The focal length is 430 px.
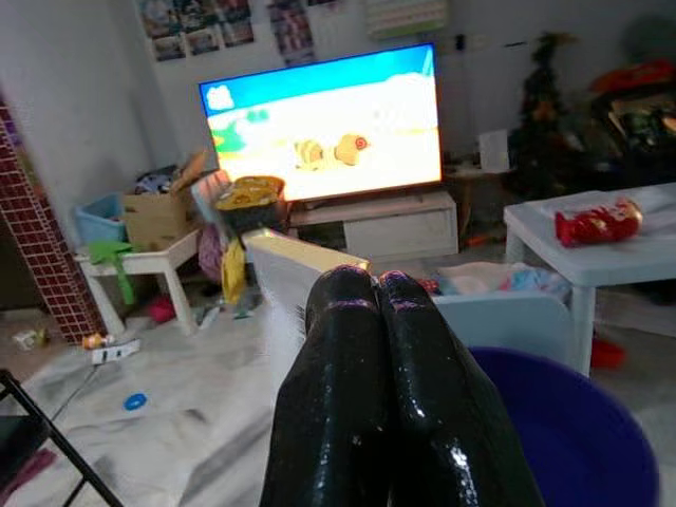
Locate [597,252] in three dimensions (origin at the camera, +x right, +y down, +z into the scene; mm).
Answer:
(613, 12, 1021)

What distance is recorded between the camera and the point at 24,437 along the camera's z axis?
2.927 feet

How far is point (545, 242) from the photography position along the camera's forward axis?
111.6cm

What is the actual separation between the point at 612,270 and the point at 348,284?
106.6cm

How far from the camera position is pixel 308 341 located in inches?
2.80

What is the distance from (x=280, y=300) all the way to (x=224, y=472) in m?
1.202

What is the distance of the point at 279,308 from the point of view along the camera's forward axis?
0.163 metres

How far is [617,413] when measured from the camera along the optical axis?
17.46 inches

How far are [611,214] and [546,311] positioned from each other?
0.616 metres

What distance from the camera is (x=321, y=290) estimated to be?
0.083m

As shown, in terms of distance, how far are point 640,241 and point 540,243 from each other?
0.224 metres

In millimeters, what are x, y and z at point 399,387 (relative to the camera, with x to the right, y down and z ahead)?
(8, 20, 61)

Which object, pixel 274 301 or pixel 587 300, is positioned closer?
pixel 274 301

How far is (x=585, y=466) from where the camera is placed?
494mm

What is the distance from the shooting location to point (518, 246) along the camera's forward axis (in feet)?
4.557

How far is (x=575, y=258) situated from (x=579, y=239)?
0.071 m

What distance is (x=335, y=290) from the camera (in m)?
0.079

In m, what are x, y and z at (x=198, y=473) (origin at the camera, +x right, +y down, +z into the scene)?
(-0.394, 0.623, 1.173)

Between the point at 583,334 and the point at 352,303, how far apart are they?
1133 mm
